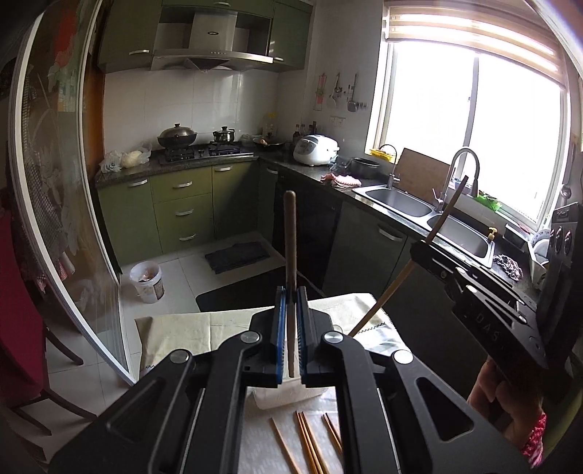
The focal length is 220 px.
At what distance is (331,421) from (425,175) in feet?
4.609

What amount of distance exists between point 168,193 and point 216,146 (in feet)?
1.976

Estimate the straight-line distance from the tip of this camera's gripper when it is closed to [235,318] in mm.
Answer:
427

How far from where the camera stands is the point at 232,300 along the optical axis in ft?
4.791

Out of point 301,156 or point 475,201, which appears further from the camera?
point 301,156

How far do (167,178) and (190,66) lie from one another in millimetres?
1021

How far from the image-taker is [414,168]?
4.122ft

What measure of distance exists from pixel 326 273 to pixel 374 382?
1392mm

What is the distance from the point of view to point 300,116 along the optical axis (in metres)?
1.859

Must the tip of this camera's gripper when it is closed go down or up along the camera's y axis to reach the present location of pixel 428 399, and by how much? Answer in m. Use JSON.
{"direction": "down", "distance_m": 0.018}

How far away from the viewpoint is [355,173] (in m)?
1.469

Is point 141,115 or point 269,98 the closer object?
point 141,115

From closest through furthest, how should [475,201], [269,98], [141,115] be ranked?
1. [475,201]
2. [141,115]
3. [269,98]

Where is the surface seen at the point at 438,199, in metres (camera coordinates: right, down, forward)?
(0.818, -0.216, 1.030)

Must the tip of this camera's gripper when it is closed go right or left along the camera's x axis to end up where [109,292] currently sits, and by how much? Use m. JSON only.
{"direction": "left", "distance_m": 1.134}

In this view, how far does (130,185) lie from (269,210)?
1091 mm

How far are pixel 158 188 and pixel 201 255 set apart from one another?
704mm

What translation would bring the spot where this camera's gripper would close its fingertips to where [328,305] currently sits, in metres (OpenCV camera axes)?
(0.102, 0.141, 0.444)

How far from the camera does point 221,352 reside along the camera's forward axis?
0.071 m

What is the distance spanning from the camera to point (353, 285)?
124.3 centimetres

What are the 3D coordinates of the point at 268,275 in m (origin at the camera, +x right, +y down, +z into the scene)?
(-0.165, 0.277, 1.719)

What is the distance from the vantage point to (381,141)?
1530mm

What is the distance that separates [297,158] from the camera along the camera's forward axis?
155.7cm

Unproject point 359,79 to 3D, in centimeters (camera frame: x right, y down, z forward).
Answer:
(54.3, -124.4, 136.2)

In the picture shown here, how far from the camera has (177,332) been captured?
0.440m

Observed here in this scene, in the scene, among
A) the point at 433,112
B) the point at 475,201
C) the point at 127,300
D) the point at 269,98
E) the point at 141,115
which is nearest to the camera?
the point at 475,201
